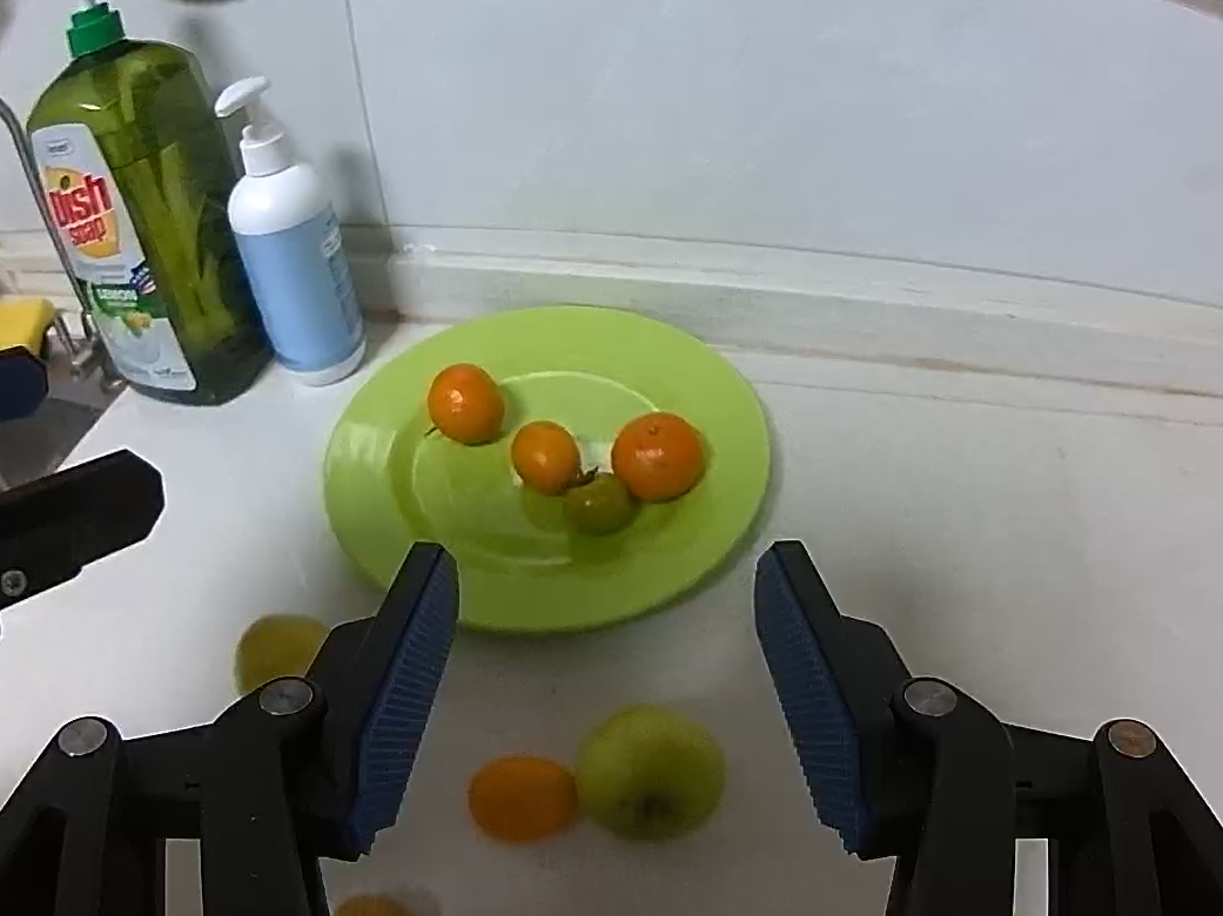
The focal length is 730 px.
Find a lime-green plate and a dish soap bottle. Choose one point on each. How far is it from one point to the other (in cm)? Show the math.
Lime-green plate: pixel (585, 368), depth: about 41.6 cm
Dish soap bottle: pixel (128, 140), depth: about 30.5 cm
Gap in the image plane: about 26.5 cm
Depth gap = 41.6 - 30.5 = 11.1 cm
Straight-line distance = sqrt(gap in the image plane^2 + depth gap^2) = sqrt(26.5^2 + 11.1^2) = 28.7 cm
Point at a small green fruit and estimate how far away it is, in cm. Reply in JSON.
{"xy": [651, 770], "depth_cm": 20.2}
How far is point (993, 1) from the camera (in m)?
0.293
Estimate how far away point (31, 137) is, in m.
0.299
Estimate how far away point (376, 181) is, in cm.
43.4
